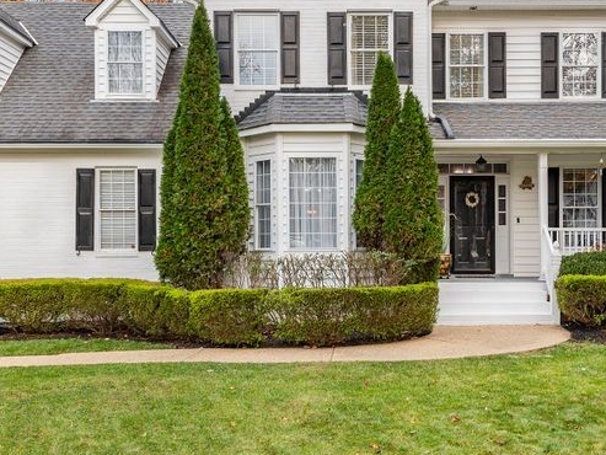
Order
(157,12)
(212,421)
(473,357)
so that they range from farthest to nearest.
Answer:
(157,12) > (473,357) > (212,421)

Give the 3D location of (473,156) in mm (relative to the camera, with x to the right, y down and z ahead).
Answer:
(3715, -1522, 13777)

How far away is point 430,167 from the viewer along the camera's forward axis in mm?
10653

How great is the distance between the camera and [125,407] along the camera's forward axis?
6357 millimetres

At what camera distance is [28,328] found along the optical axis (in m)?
11.5

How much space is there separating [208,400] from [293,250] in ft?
18.5

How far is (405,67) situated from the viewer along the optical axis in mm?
13195

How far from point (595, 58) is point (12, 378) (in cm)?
1294

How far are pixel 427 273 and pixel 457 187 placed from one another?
4222mm

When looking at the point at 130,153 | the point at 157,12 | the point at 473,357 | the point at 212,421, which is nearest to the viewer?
the point at 212,421

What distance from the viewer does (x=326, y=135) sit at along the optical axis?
38.7ft

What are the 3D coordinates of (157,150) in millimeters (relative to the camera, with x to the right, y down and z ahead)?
(-2869, -1530, 13312)

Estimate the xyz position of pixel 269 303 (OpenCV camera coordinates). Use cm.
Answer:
(-46, 110, 944)

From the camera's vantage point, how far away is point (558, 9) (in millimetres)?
13840

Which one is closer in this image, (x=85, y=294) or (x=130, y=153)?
(x=85, y=294)

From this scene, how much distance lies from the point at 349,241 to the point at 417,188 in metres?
1.92

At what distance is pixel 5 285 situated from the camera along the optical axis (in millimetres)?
11495

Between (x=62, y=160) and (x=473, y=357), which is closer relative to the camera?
(x=473, y=357)

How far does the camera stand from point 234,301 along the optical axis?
31.3 feet

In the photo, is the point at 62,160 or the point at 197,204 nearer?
the point at 197,204

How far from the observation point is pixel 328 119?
11.7 meters

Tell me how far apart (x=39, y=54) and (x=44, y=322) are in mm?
7184

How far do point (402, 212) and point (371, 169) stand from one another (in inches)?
37.1
